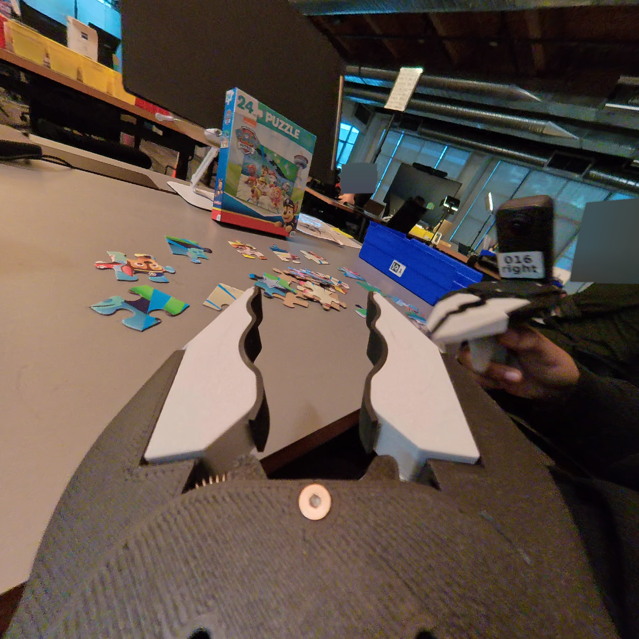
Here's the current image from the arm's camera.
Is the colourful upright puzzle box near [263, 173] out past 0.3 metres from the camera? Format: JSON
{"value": true}
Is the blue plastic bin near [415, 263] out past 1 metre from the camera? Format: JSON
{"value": false}
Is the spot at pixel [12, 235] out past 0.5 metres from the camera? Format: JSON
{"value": false}
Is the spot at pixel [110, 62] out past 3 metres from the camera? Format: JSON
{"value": false}
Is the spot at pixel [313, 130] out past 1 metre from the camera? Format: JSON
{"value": false}
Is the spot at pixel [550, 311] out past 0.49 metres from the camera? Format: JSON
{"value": false}
